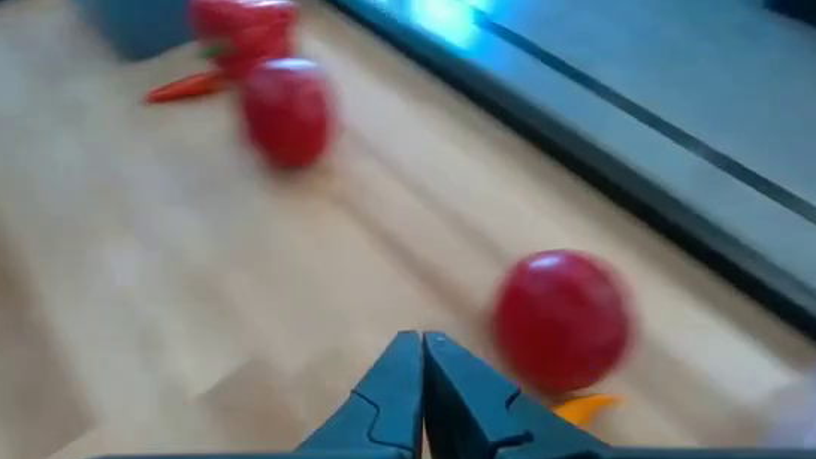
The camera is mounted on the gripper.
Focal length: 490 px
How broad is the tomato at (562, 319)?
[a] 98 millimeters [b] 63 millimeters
[b] 63 millimeters
